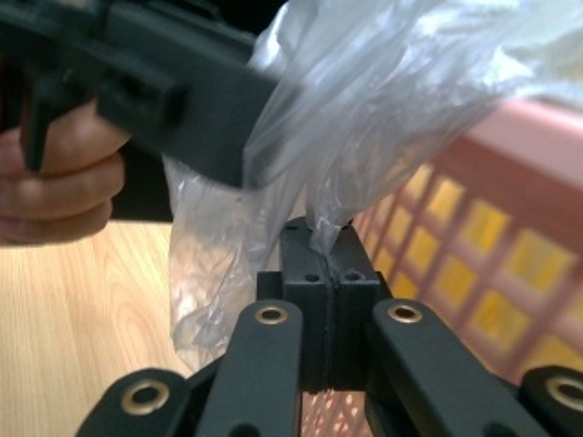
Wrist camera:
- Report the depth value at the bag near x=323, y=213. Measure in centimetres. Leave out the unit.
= 10.5
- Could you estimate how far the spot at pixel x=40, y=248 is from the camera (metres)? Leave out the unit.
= 0.375
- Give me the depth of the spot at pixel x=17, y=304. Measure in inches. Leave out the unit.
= 12.1
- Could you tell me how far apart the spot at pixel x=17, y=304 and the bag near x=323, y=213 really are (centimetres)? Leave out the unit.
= 31.2
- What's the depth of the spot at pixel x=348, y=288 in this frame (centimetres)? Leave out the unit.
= 8.3
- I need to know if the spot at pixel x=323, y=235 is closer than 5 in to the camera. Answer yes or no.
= Yes.
